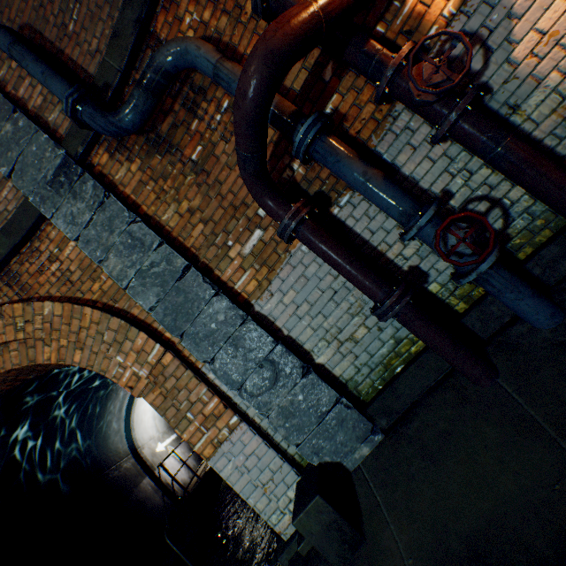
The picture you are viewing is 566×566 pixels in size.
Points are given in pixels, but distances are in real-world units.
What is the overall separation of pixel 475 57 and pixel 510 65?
9.2 inches

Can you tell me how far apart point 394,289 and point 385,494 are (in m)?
1.63

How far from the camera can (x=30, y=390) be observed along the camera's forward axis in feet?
16.8

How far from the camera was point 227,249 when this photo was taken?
291cm

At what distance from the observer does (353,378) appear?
2719 millimetres

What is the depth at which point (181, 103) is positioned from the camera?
9.31ft

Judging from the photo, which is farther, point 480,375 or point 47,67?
point 47,67

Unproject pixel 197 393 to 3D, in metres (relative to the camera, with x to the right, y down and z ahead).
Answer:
(-0.86, 1.12, 2.86)

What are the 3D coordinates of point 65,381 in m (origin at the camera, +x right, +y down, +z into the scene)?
(-4.54, 2.06, 5.92)

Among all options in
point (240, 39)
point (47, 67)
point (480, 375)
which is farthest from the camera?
point (47, 67)

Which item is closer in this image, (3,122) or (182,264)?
(182,264)

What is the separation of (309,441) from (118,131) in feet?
11.0

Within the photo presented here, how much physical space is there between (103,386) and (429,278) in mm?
8873

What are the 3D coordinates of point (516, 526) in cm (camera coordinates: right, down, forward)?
(124, 129, 150)

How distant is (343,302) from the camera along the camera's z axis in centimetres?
267

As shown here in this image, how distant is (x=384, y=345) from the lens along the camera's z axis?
262 centimetres

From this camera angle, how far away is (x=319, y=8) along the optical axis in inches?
60.1

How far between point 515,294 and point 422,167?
1.16m

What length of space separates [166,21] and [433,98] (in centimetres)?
264

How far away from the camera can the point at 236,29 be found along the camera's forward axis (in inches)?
99.0

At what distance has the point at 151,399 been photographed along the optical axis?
10.0ft

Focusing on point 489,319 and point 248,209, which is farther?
point 248,209

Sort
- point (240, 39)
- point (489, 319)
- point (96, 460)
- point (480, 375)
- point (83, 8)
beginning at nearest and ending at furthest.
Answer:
point (480, 375) < point (489, 319) < point (240, 39) < point (83, 8) < point (96, 460)
